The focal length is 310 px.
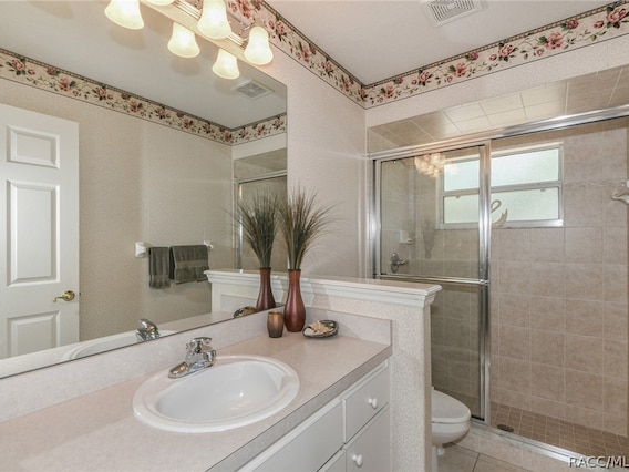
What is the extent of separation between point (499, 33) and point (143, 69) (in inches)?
71.9

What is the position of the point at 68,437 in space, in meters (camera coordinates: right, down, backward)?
(-0.54, 0.44, -0.66)

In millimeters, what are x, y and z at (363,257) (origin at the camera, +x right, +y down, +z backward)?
(355, 158, -2307)

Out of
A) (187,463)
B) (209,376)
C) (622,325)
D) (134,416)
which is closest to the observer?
(187,463)

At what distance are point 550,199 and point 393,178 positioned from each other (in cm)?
121

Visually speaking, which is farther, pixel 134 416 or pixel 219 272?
pixel 219 272

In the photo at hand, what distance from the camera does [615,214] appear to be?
2185 millimetres

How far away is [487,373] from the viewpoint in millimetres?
2029

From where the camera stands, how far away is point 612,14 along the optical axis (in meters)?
1.56

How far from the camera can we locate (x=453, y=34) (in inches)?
69.1

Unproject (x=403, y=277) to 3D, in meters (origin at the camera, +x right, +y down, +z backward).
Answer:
(0.63, 0.30, -2.27)

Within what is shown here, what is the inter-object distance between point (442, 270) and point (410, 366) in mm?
1055

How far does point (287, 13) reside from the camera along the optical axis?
1.56m

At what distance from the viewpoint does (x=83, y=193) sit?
90cm

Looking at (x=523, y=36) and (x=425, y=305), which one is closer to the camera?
(x=425, y=305)

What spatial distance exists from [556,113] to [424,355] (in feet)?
5.50

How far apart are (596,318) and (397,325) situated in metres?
1.86

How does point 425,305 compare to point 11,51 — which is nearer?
point 11,51

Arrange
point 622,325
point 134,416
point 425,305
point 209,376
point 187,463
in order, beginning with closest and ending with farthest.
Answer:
point 187,463 < point 134,416 < point 209,376 < point 425,305 < point 622,325

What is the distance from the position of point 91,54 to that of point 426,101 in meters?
1.85

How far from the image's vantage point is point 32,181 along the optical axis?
0.80m

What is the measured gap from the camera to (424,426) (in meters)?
1.27

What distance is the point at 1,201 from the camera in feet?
2.43
